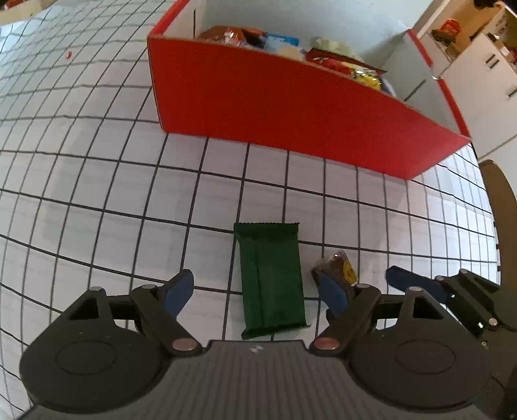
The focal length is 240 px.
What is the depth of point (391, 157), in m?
0.207
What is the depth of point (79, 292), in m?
0.151
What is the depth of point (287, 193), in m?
0.212
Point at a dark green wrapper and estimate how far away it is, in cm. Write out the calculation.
Position in the image: (271, 277)
Edges: (266, 222), (274, 333)
Span in pixels = √((274 − 266)² + (333 − 222)²) = 111 px
True span ≈ 8.8 cm
Depth = focal length × true span ÷ span in pixels = 240 × 8.8 ÷ 111 = 19.0 cm
